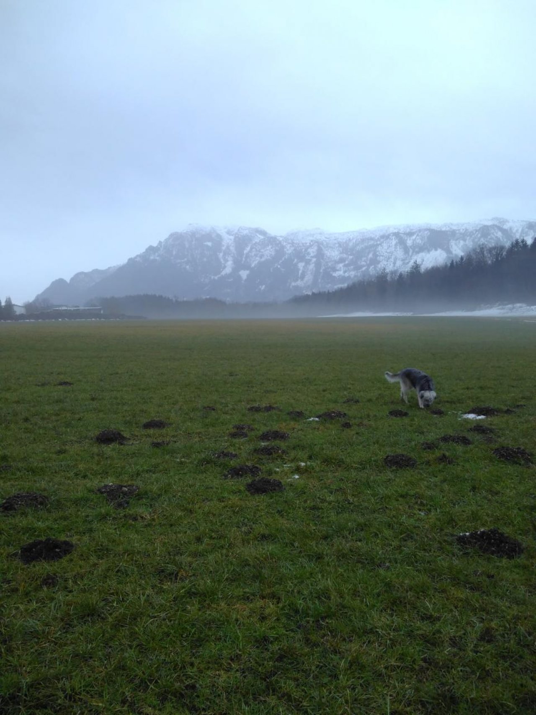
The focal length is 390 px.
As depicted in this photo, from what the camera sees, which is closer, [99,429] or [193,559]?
[193,559]

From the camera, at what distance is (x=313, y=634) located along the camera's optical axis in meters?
4.32

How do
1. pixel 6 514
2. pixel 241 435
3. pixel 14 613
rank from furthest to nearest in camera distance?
pixel 241 435
pixel 6 514
pixel 14 613

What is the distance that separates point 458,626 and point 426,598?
490 millimetres

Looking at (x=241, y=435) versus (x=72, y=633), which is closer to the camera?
(x=72, y=633)

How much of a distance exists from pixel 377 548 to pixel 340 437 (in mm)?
5182

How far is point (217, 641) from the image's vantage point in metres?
4.24

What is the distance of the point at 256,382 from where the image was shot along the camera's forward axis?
19672 millimetres

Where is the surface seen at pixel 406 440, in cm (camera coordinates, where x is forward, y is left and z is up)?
(1078, -385, -229)

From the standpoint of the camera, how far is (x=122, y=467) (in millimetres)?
8945

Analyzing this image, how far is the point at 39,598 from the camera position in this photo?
15.8ft

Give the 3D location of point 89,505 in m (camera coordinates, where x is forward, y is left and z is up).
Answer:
(7.13, 3.27, -2.72)

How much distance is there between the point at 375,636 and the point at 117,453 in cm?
751

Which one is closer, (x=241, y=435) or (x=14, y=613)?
(x=14, y=613)

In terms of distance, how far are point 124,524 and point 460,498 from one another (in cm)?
614

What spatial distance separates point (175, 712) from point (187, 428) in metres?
8.72

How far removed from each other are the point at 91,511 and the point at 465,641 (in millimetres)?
5932

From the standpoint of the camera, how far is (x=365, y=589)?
498 centimetres

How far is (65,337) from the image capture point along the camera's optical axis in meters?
49.0

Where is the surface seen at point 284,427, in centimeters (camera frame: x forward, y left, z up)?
(1211, -53, -216)

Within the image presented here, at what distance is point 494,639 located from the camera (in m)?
4.25

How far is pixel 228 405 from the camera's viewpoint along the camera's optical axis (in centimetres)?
1496

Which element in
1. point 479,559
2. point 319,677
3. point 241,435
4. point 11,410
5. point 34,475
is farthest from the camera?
point 11,410
